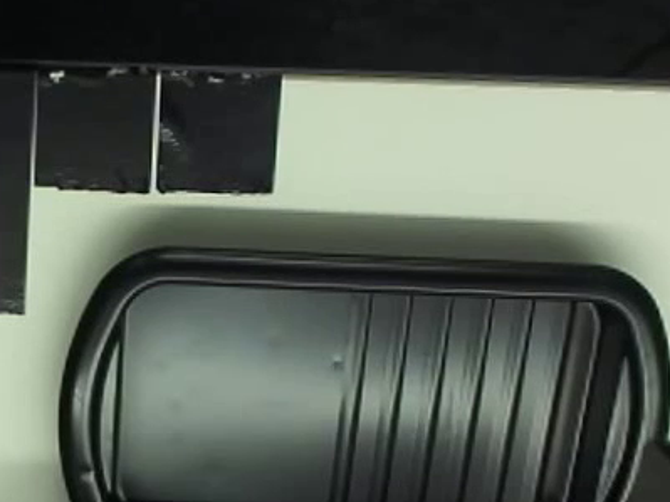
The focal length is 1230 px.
Query: So how far is the black ribbed tray near (229,393) from point (560,375)? A rough figure will do.
Result: Just about 14 centimetres.
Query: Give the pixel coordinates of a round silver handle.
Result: There isn't a round silver handle in this view.
